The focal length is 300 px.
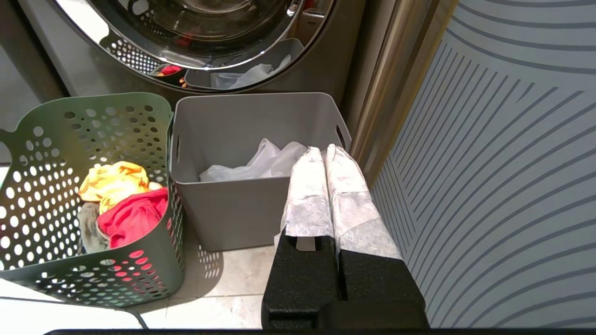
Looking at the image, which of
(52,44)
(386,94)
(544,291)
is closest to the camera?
(544,291)

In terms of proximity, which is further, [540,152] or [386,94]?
[386,94]

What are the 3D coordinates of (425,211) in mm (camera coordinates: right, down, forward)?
(137, 49, 325)

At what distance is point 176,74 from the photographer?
670 millimetres

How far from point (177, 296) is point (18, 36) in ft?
2.10

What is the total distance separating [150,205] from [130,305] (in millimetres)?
224

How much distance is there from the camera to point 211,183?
52.4 cm

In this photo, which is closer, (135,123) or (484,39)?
(484,39)

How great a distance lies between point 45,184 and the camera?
59.4 cm

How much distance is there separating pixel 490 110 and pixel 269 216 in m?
0.48

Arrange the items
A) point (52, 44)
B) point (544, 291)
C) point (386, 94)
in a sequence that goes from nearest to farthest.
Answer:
point (544, 291), point (386, 94), point (52, 44)

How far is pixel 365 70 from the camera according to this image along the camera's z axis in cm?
70.8

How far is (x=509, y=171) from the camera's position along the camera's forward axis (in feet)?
0.72

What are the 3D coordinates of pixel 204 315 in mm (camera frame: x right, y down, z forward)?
(-200, 318, 631)

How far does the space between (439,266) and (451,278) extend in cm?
2.0

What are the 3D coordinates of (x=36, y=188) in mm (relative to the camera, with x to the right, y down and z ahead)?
(-499, 44, 567)

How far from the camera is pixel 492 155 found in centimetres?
23.4

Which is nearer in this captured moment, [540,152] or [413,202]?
[540,152]

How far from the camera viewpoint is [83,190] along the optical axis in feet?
2.28

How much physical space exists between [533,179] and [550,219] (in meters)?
0.03

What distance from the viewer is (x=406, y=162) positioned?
1.192 ft

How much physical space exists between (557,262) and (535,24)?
6.12 inches

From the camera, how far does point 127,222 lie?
574 millimetres
